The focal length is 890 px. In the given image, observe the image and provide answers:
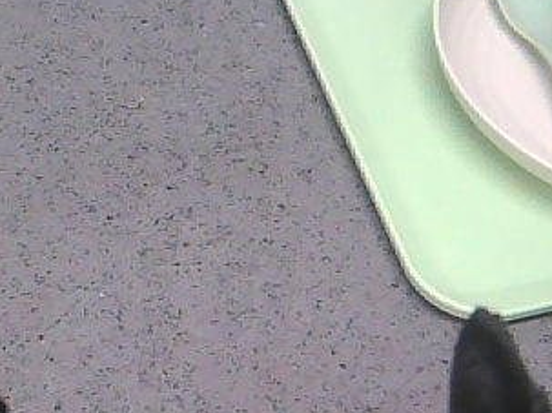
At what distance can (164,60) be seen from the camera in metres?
0.465

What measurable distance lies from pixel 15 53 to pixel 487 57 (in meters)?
0.243

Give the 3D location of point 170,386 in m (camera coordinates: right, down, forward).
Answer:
(-0.042, 0.071, 0.349)

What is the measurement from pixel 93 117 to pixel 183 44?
68mm

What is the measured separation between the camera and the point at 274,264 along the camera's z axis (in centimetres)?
38.8

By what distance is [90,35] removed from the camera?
47.5cm

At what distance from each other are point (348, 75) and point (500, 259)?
0.420 ft

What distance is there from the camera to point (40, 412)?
1.115ft

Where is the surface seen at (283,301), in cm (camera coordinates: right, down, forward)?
(0.3, 4.0, 37.6)

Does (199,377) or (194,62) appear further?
(194,62)

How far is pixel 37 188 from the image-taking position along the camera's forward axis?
1.340ft

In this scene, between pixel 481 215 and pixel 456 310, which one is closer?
pixel 456 310

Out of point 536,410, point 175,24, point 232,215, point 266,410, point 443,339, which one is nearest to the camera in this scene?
point 536,410

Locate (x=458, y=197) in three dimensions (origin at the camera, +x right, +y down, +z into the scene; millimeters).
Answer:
(84, -4, 414)

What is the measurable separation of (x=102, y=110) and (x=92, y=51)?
0.043 m

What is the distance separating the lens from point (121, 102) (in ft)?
1.460

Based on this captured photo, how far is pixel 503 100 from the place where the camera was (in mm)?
446

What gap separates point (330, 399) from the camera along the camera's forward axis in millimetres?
349

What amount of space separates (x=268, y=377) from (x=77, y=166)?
0.141 metres

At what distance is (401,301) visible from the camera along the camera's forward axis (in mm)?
379

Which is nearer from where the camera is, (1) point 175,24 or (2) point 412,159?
(2) point 412,159

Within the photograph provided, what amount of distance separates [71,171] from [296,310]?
4.99 inches

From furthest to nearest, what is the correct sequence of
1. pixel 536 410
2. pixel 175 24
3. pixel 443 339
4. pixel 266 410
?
pixel 175 24, pixel 443 339, pixel 266 410, pixel 536 410
